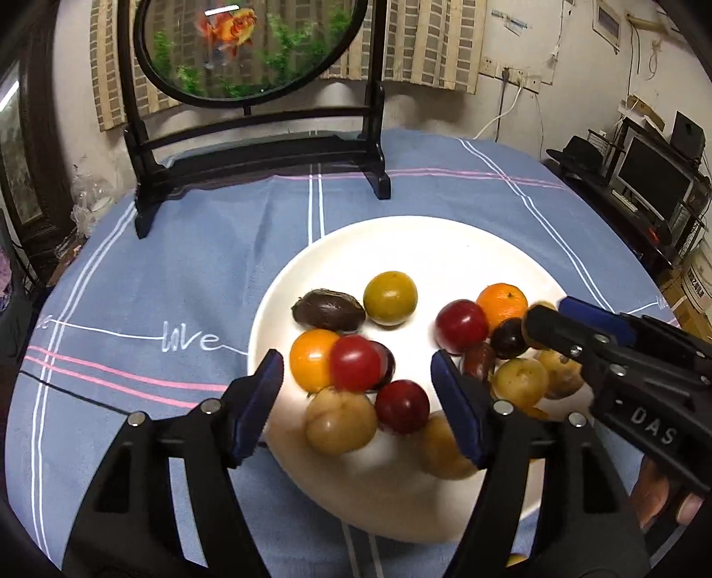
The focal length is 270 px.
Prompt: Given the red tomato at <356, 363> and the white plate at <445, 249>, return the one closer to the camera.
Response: Pretty sure it's the red tomato.

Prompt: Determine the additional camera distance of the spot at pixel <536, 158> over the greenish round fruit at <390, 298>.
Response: It's 825 mm deeper.

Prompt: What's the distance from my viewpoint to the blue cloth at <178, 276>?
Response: I'd say 225 mm.

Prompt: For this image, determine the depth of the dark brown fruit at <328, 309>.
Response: About 169 mm.

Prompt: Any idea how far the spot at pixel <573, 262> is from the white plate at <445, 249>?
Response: The distance is about 188 mm.

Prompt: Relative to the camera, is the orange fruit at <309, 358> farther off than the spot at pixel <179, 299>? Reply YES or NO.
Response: NO

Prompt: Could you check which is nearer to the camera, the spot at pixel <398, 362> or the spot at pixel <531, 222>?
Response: The spot at pixel <398, 362> is the nearer one.

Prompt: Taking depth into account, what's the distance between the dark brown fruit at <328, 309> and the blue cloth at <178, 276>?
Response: It's about 166 mm.

